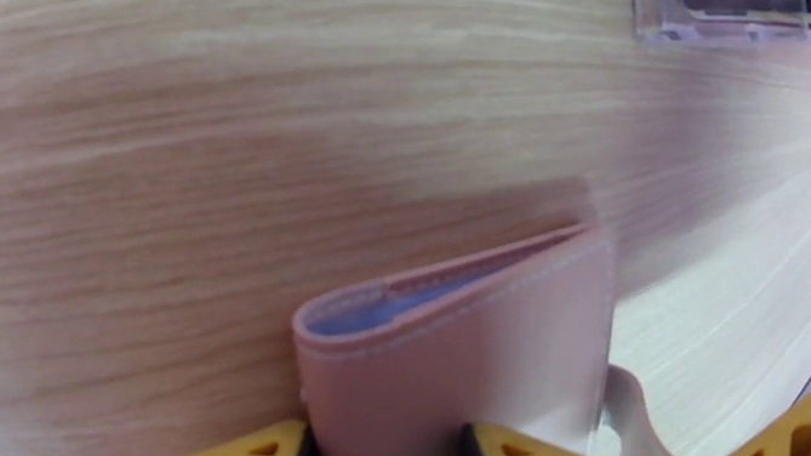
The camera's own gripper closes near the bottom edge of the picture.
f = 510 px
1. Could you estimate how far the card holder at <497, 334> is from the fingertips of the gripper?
Close to 1.2 in.
